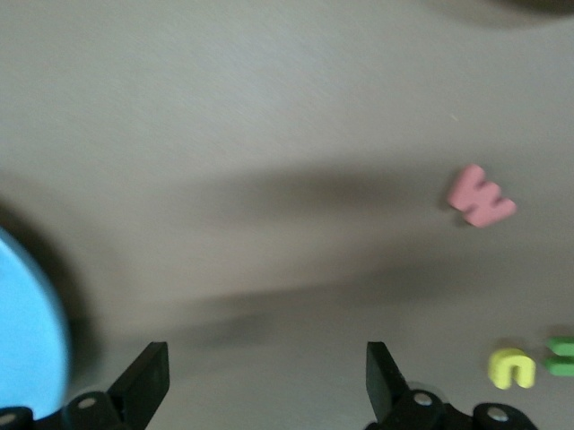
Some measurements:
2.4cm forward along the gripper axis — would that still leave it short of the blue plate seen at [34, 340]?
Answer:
yes
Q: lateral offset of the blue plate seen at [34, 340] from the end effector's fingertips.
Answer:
left by 14.8cm
